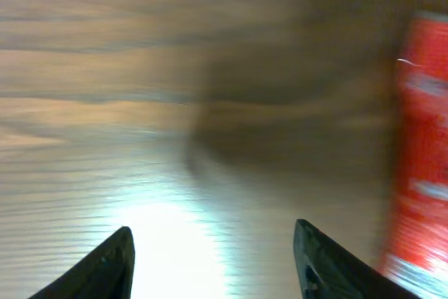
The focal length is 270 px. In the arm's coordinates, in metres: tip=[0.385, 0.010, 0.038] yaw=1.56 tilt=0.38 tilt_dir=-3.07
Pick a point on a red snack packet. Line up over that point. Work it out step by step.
Red snack packet: at (430, 256)
Going straight down, the gripper lands at: (210, 210)
Error right in the picture ~ 0.114 m
Error up in the picture ~ -0.023 m
Picture right, in the arm's axes = (cos(yaw), sin(yaw)) = (cos(1.56), sin(1.56)) = (0.011, 1.000)
Picture up, in the arm's axes = (-sin(yaw), cos(yaw)) = (-1.000, 0.011)
Move = error right * picture right + error up * picture up = 0.114 * (0.011, 1.000) + (-0.023) * (-1.000, 0.011) = (0.024, 0.114) m
New position = tip + move = (0.385, 0.010) + (0.024, 0.114) = (0.409, 0.124) m
Length of the move = sqrt(0.024**2 + 0.114**2) = 0.116 m
Lined up before moving (within 0.02 m)? 0.116 >= 0.02, so no
